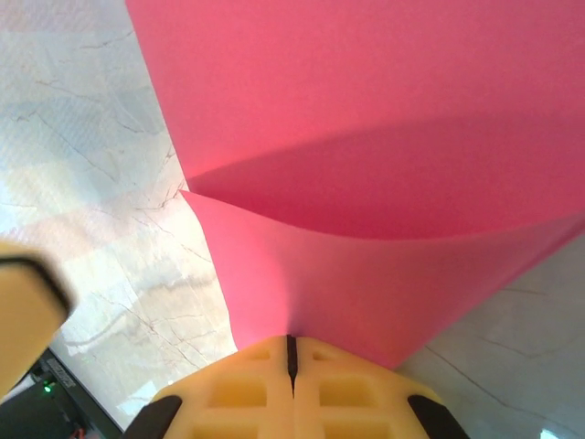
What distance separates the surface at (180, 51) from the camera?
[A] 8cm
[B] 17cm
Answer: A
is the surface at (111, 303) closer than 8cm to the camera
[A] No
[B] Yes
Answer: A
Find the depth of the surface at (322, 327).
[A] 15cm
[B] 26cm
[C] 5cm
[D] 8cm
Answer: D
Which lies at the greater depth: the surface at (94, 353) or the surface at (25, 276)?
[A] the surface at (25, 276)
[B] the surface at (94, 353)
Answer: B
The surface at (180, 51) is how far from the surface at (322, 327)?
[A] 7cm
[B] 4cm
Answer: A
